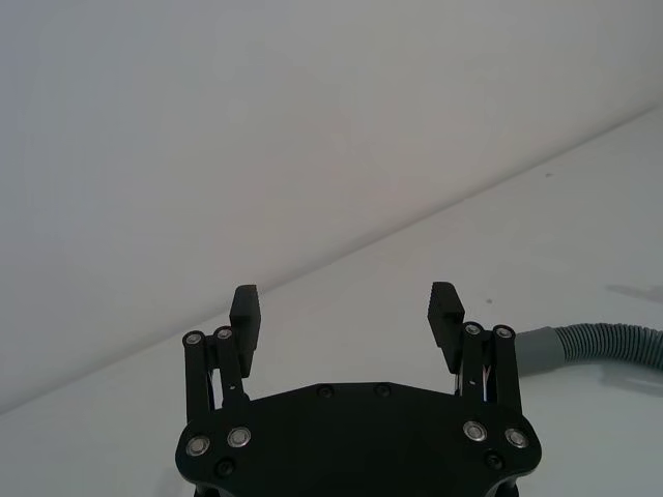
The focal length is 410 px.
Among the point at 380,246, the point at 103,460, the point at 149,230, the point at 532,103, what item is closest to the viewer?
the point at 103,460

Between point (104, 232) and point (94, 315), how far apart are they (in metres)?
0.073

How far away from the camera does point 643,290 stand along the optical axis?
333mm

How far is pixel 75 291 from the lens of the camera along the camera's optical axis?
0.316m

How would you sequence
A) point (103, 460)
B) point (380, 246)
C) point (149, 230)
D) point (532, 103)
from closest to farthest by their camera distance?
point (103, 460)
point (149, 230)
point (380, 246)
point (532, 103)

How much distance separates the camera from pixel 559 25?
0.480m

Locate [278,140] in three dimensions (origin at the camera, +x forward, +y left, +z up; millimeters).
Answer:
(354, 45, 96)

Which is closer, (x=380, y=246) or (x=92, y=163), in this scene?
(x=92, y=163)

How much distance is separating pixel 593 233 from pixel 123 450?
44.9 centimetres

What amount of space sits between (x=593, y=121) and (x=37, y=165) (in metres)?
0.683

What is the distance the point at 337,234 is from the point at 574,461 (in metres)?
0.284

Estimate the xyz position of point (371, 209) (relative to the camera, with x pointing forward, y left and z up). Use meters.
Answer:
(0.451, -0.045, 0.045)

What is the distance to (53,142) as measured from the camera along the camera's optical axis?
0.265m

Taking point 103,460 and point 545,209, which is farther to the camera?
point 545,209

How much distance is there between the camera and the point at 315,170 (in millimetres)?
390

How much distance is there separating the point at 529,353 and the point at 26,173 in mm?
352

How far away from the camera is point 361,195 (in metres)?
0.435

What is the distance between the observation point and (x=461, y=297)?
0.345 m

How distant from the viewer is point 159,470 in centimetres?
23.8

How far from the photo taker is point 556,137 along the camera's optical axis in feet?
1.866

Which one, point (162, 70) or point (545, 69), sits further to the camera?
point (545, 69)

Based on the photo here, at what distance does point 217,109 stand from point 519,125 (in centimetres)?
39.5

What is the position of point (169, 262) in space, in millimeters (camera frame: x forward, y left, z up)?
(349, 138, -11)
